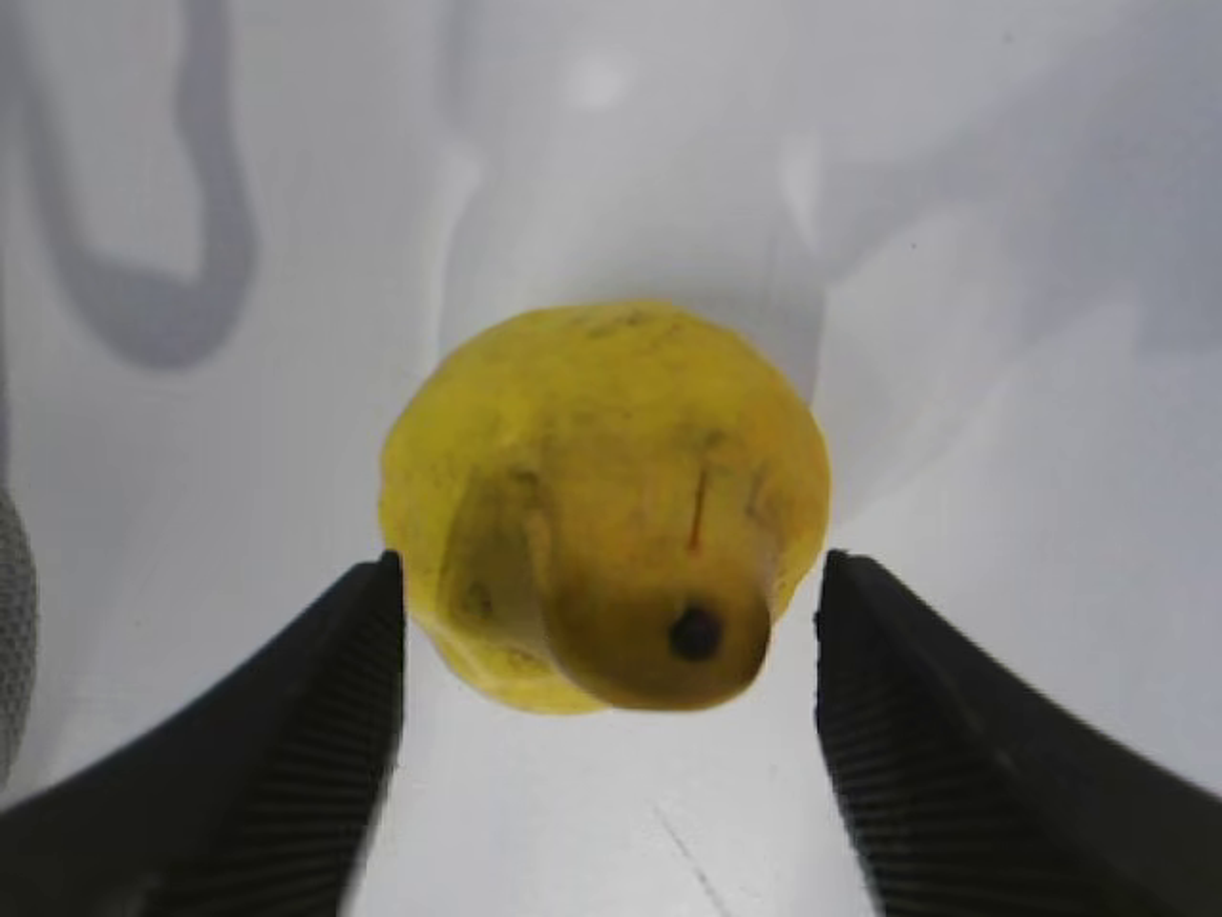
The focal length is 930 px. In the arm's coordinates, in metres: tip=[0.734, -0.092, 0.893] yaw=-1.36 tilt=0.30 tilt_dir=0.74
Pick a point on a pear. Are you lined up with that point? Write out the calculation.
Pear: at (602, 495)
Spot straight below the gripper: (606, 620)
Error right in the image ≈ -0.002 m
Error up in the image ≈ 0.016 m
Image right, in the arm's axes = (cos(yaw), sin(yaw)) = (cos(-1.36), sin(-1.36)) = (0.209, -0.978)
Image up, in the arm's axes = (-sin(yaw), cos(yaw)) = (0.978, 0.209)
Move = error right · image right + error up · image up = -0.002 · (0.209, -0.978) + 0.016 · (0.978, 0.209) = (0.015, 0.005) m
Goal = tip + move = (0.734, -0.092) + (0.015, 0.005) = (0.749, -0.087) m
Length of the move = √(0.015² + 0.005²) = 0.016 m
Lined up (within 0.02 m)? 0.016 < 0.02, so yes
